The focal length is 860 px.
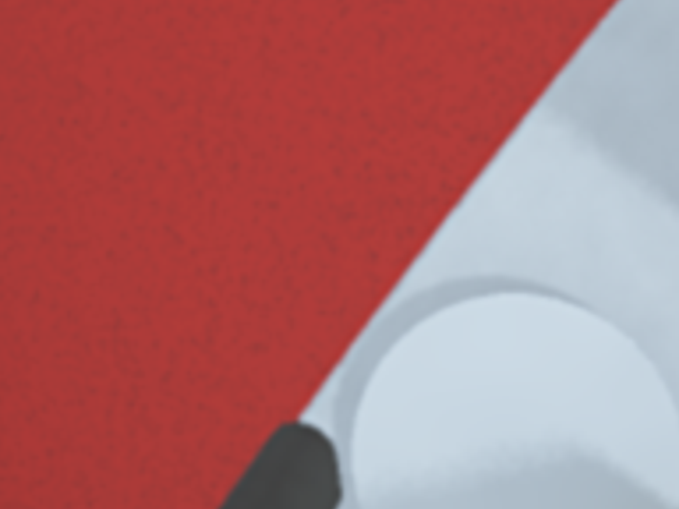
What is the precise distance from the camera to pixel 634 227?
0.222 metres

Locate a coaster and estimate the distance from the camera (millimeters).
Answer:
[518,461], 222 millimeters

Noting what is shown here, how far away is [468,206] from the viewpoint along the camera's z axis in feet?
0.786

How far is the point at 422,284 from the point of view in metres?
0.242

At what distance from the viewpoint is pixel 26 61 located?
1405 mm

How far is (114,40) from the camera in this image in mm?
1335

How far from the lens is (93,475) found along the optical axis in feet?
4.102

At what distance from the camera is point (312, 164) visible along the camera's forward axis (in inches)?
46.10
